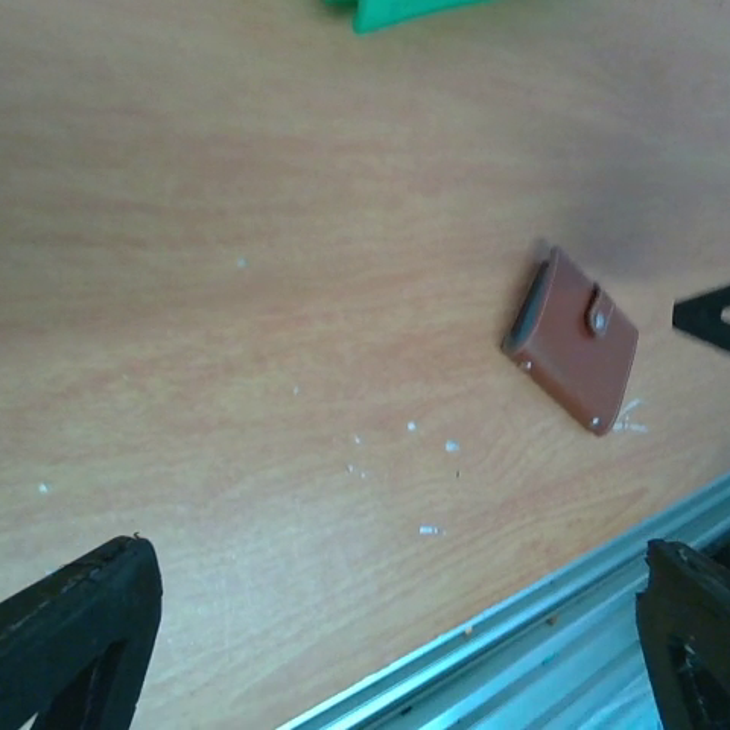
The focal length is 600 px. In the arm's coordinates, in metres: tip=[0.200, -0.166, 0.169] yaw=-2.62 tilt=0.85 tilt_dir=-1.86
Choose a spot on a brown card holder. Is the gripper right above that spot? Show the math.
Brown card holder: at (572, 341)
Where the gripper would land: (123, 478)
Gap right in the image ≈ 0.246 m
Gap up in the image ≈ 0.070 m
Image right, in the arm's axes = (cos(yaw), sin(yaw)) = (cos(-2.62), sin(-2.62)) = (-0.867, -0.498)
Image up, in the arm's axes = (-sin(yaw), cos(yaw)) = (0.498, -0.867)
Move = gap right × image right + gap up × image up = 0.246 × (-0.867, -0.498) + 0.070 × (0.498, -0.867) = (-0.178, -0.183) m
New position = tip + move = (0.200, -0.166) + (-0.178, -0.183) = (0.022, -0.349) m
Length of the move = √((-0.178)² + (-0.183)²) = 0.255 m
Lined up (within 0.02 m)? 0.255 ≥ 0.02, so no
